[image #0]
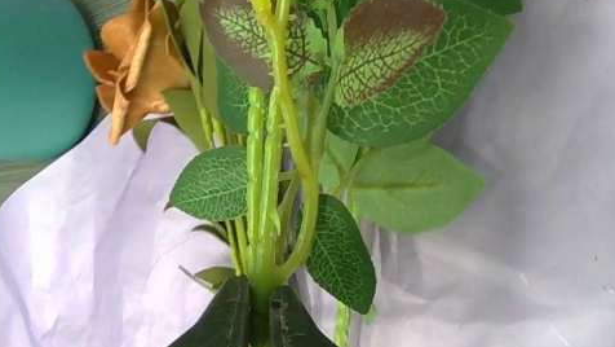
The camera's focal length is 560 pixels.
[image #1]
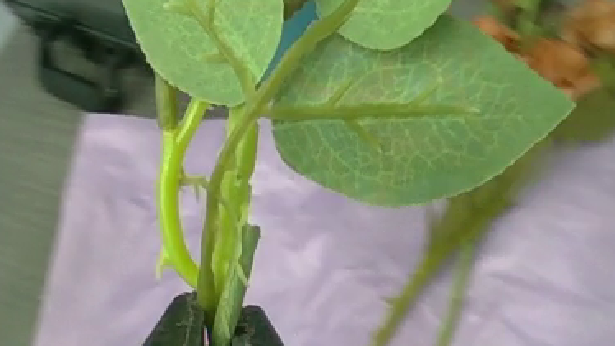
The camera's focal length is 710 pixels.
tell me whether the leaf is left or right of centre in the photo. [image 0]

right

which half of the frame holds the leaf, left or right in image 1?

right

